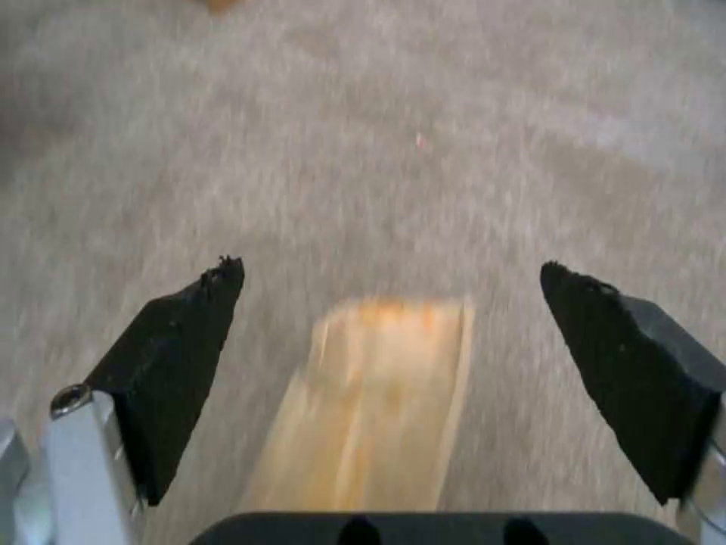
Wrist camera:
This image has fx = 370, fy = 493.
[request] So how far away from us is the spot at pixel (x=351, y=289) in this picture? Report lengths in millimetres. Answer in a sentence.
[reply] The distance between the lens and the spot at pixel (x=351, y=289) is 268mm.
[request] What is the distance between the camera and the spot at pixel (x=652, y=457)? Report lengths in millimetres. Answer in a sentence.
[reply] The spot at pixel (x=652, y=457) is at a depth of 80mm.
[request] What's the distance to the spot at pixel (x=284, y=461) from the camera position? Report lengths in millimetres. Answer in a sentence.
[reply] The distance between the lens and the spot at pixel (x=284, y=461) is 139mm.
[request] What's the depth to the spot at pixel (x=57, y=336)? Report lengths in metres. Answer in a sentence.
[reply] From where the picture was taken, the spot at pixel (x=57, y=336) is about 0.232m away.
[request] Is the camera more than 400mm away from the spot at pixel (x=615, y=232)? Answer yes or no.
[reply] No
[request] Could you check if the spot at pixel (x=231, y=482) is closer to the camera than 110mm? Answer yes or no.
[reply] No
